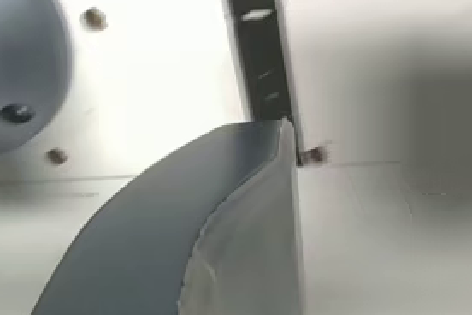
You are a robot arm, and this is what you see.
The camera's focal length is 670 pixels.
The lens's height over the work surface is 23.8 cm.
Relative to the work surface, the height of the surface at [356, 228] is 0.0 cm.
